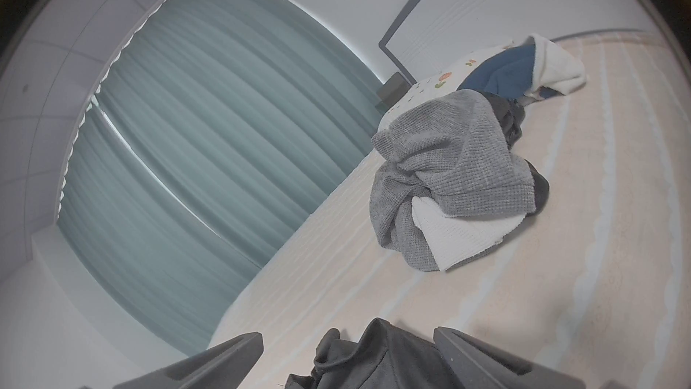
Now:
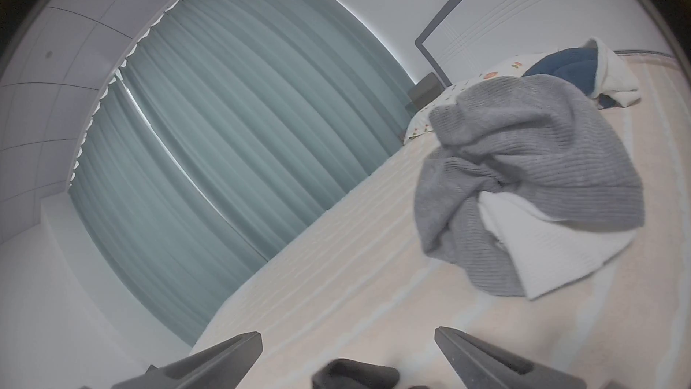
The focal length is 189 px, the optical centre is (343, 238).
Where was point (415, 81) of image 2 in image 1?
[383, 81]
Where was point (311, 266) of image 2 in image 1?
[301, 267]
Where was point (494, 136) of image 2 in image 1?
[413, 158]
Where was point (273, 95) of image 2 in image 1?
[248, 110]
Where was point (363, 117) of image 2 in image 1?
[337, 122]
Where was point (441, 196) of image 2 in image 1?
[385, 203]
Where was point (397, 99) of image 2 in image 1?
[367, 100]
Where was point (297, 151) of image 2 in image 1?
[277, 161]
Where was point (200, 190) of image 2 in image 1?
[189, 208]
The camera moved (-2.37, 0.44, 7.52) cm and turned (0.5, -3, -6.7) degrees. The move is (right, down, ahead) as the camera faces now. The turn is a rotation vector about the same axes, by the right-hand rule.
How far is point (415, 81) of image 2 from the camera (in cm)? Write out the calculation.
In image 1: (383, 81)
Lens distortion: too large to triangulate
Depth by eye ~ 105.7 cm
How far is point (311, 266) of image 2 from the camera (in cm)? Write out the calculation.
In image 1: (301, 267)
Lens distortion: small
With the camera's turn undone = (301, 267) rotated by (-0.5, 3, 6.7) degrees = (308, 264)
Parallax in x = 308 - 311 = -3 px, too small to triangulate
Depth by eye ~ 47.6 cm
